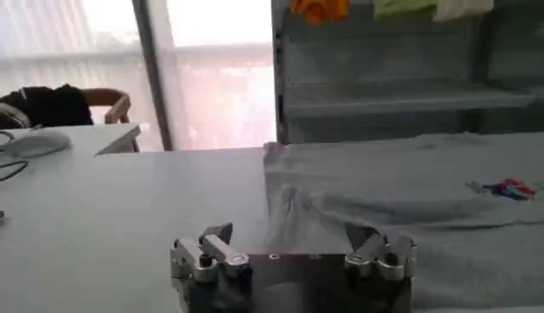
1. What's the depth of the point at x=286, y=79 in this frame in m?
1.35
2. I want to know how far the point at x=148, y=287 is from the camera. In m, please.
0.23
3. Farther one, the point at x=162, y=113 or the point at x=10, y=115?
point at x=162, y=113
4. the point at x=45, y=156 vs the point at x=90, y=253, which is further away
point at x=45, y=156
